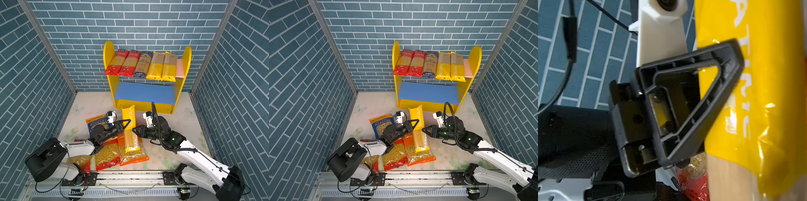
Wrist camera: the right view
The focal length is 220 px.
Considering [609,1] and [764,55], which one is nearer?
[764,55]

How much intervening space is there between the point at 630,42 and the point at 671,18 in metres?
0.539

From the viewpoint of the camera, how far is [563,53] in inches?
25.37

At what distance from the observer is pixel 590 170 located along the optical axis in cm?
21.7

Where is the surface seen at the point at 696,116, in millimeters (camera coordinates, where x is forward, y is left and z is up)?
(119, -14, -8)

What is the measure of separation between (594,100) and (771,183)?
65.4 cm

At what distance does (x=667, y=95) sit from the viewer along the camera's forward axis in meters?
0.138

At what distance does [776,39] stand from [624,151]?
11.0 centimetres

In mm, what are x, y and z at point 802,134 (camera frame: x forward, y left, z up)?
(84, -54, -14)

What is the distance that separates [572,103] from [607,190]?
46.5cm

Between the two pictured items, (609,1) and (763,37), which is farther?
(609,1)

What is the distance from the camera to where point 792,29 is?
7.9 centimetres

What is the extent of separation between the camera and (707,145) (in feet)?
0.423

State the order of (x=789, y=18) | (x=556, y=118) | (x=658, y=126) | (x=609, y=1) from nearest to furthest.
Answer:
(x=789, y=18) → (x=658, y=126) → (x=556, y=118) → (x=609, y=1)

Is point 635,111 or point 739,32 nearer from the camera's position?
point 739,32

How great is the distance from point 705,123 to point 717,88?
0.77 inches

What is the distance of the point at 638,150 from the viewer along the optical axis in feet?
0.491

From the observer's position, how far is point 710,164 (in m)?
0.129

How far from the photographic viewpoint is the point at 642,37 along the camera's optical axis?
0.566ft

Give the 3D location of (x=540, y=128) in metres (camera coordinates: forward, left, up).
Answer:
(0.199, 0.094, -0.019)

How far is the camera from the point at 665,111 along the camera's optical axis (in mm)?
139

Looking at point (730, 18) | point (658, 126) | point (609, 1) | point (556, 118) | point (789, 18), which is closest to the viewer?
point (789, 18)

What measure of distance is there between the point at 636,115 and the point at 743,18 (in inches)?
3.60
